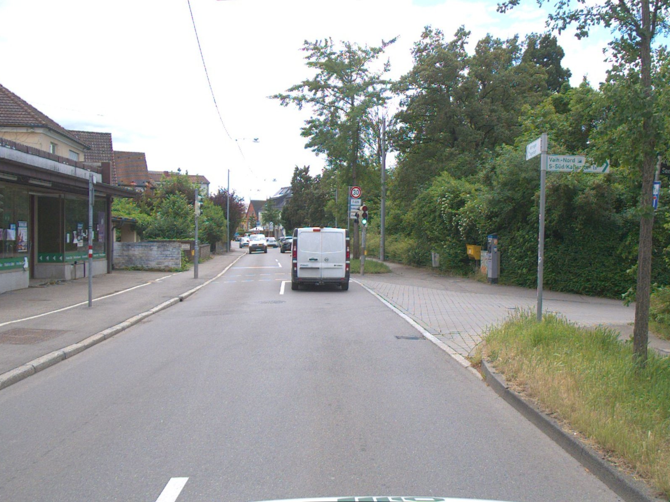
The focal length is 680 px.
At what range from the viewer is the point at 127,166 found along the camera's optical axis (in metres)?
74.5

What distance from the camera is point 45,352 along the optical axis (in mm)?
10047

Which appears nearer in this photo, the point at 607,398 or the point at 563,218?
the point at 607,398

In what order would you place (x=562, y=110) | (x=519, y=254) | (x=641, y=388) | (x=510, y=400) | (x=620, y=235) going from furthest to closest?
1. (x=562, y=110)
2. (x=519, y=254)
3. (x=620, y=235)
4. (x=510, y=400)
5. (x=641, y=388)

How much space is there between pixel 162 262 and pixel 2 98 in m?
16.0

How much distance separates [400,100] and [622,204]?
608 inches

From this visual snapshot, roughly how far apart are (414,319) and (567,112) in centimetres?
2088

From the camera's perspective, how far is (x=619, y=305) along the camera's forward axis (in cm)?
2086

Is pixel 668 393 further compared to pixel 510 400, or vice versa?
pixel 510 400

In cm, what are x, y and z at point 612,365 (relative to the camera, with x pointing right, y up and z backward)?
(275, -108, -662)

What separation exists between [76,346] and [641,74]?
8.79 metres

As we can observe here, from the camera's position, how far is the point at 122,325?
43.7 ft

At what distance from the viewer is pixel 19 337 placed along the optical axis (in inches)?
448

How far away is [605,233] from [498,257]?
4.22 m

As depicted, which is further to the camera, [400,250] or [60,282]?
[400,250]

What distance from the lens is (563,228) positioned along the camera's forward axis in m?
24.2

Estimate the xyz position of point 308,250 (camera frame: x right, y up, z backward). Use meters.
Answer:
(-0.80, 0.01, -20.69)

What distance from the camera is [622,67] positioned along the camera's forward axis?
17.2ft

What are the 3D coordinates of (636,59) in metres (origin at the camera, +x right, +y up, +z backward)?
(2.91, 1.76, -6.42)

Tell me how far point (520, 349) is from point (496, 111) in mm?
29174

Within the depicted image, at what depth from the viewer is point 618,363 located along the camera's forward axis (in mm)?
6916

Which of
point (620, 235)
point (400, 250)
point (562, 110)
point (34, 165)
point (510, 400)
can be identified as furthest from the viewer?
point (400, 250)

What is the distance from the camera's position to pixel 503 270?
1070 inches
